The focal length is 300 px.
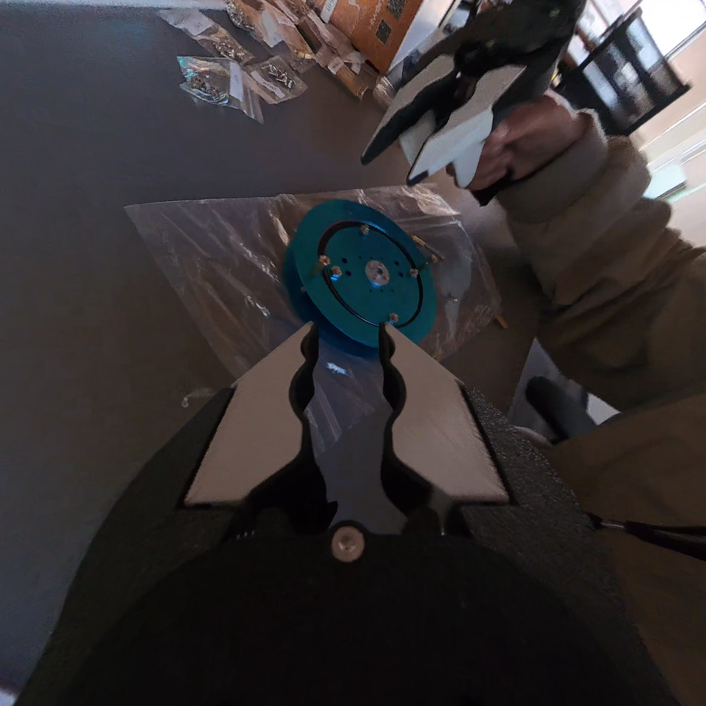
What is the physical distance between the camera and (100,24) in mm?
198

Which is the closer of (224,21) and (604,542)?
(604,542)

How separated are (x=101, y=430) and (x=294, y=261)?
0.428ft

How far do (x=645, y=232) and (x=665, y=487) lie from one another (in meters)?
0.239

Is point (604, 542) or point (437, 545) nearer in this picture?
point (437, 545)

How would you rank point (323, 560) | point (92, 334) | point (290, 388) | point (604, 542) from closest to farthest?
point (323, 560), point (290, 388), point (92, 334), point (604, 542)

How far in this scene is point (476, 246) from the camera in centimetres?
35.6

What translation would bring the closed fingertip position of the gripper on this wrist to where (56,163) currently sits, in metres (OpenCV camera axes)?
(-0.158, -0.086, 0.005)

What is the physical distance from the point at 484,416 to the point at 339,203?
195 mm

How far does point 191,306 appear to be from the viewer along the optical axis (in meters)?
0.168

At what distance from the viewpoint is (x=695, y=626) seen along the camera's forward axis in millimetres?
163

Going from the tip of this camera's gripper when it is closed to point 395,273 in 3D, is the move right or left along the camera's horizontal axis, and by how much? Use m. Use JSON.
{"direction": "right", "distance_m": 0.032}

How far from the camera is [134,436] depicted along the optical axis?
0.447 feet

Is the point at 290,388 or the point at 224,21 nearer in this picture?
the point at 290,388

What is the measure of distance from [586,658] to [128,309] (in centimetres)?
19.5

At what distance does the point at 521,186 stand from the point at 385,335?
27.3 cm

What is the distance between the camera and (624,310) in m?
0.324

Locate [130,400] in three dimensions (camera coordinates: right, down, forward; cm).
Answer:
(-10.5, 2.2, 14.0)

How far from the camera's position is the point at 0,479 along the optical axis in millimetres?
112

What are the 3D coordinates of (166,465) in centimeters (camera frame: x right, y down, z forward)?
(-4.4, 2.6, 6.9)

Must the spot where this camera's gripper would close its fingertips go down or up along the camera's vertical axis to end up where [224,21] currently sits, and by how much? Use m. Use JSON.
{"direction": "up", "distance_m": 0.279}

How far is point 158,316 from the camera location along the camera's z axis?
0.519ft

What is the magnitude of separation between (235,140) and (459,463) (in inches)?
10.55

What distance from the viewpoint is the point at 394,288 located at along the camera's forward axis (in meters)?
0.219

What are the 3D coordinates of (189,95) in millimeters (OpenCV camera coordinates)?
(-119, -188, 216)

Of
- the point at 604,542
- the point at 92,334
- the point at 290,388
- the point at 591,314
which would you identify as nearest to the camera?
the point at 290,388

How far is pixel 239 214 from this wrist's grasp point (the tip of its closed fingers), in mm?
124
